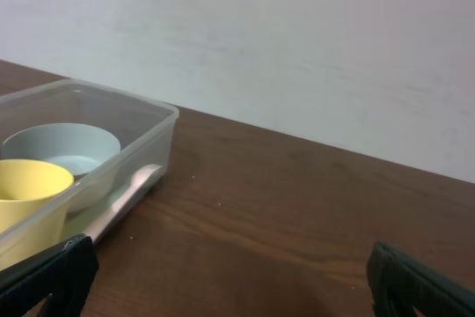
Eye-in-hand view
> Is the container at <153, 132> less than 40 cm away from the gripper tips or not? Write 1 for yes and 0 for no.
1
